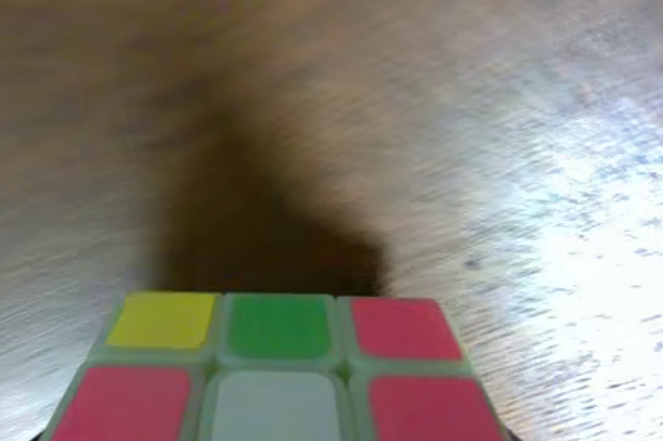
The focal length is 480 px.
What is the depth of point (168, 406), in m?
0.063
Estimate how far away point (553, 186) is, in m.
0.083
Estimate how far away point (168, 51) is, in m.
0.076
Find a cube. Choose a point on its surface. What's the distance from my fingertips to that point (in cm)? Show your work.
Where the fingertips would meet: at (262, 406), depth ≈ 9.5 cm
Cube: at (275, 432), depth ≈ 6.0 cm
Forward = object depth - fingertip depth = 6.0 - 9.5 = -3.5 cm
Right of the fingertips ≈ 0.2 cm
Down from the fingertips ≈ -1.0 cm
Distance = sqrt(forward^2 + right^2 + down^2) = sqrt((-3.5)^2 + 0.2^2 + (-1.0)^2) = 3.6 cm
